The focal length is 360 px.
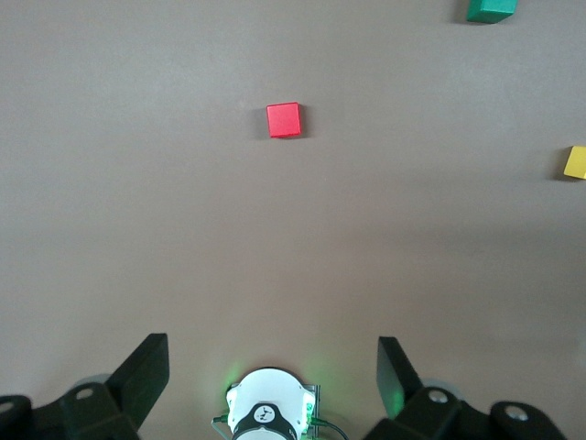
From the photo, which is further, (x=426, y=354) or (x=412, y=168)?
(x=426, y=354)

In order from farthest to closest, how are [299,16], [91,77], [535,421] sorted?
[91,77] > [299,16] > [535,421]

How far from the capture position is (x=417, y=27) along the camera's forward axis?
555 millimetres

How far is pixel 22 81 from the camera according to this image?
1.983ft

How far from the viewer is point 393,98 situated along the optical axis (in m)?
0.585

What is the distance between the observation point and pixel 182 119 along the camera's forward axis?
61.1cm

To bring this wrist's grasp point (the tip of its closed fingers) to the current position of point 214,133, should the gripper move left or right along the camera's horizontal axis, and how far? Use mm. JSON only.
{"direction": "left", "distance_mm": 130}

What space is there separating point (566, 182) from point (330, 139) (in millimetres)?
414

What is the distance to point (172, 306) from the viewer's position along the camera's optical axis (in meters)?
0.710

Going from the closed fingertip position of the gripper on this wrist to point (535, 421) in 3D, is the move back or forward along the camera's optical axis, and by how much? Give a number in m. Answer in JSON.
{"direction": "back", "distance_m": 0.071}

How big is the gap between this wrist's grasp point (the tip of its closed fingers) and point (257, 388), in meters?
0.625

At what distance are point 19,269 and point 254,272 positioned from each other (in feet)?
1.552

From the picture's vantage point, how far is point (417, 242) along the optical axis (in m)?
0.650

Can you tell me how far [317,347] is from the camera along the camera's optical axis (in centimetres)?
72.0

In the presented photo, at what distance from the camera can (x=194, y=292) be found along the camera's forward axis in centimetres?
69.9

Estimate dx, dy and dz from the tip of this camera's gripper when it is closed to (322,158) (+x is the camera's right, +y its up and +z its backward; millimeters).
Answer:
(57, 177, -453)

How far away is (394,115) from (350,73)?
0.330ft

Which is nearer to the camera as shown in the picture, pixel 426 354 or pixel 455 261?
pixel 455 261

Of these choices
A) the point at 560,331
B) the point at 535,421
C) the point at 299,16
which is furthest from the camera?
the point at 560,331

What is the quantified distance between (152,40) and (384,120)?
40.5 cm

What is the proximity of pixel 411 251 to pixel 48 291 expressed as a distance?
722 mm

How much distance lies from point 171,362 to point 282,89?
1.941 feet

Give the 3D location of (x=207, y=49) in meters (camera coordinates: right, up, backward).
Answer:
(-0.145, 0.287, -0.578)

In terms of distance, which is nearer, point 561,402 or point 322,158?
point 322,158

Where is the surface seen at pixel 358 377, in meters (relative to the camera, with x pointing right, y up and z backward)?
(0.130, -0.318, -0.735)

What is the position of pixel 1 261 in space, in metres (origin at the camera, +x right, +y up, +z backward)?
(-0.586, -0.075, -0.700)

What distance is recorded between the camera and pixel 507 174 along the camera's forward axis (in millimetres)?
609
